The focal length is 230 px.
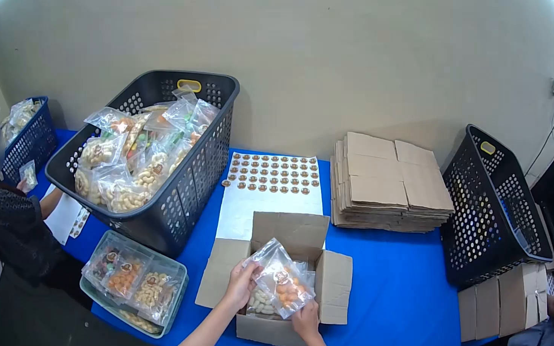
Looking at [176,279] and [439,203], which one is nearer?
[176,279]

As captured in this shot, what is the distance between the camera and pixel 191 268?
64.4 centimetres

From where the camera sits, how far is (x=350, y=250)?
700 millimetres

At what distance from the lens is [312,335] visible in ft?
1.32

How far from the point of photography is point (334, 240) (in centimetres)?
72.5

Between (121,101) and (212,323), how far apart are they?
765mm

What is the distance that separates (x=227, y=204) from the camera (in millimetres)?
787

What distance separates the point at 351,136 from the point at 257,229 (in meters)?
0.49

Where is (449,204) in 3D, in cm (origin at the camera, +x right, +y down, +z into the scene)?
(59.1, 10.5, 62.9)

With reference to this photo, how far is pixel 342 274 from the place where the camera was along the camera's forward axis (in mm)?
563

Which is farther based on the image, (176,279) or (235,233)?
(235,233)

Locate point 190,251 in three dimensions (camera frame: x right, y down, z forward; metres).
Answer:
(-0.275, 0.248, 0.673)

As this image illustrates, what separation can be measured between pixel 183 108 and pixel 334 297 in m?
0.68

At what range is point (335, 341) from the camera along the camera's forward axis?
481 millimetres

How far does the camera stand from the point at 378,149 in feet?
2.62

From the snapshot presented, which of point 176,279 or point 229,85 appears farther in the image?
point 229,85

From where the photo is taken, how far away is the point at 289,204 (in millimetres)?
806

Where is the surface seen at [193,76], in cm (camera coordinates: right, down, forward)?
(-28.6, -33.4, 71.3)

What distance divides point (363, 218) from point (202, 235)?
1.722 ft

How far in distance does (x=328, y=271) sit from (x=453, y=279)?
0.49 meters

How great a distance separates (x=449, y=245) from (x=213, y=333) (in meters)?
0.81
